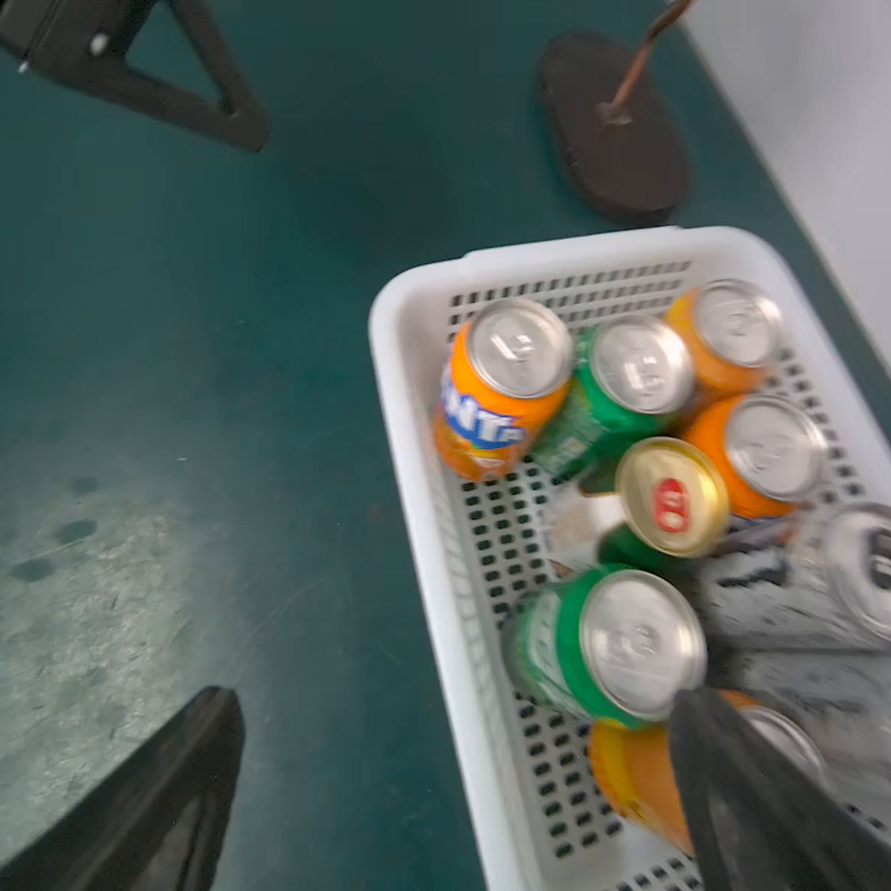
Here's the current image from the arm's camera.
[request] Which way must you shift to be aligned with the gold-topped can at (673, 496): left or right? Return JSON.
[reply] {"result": "right"}
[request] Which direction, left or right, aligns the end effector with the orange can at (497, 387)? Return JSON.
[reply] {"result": "right"}
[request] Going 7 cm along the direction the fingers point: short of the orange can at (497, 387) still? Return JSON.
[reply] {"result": true}
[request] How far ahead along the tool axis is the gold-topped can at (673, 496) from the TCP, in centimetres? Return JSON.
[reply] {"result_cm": 13.8}
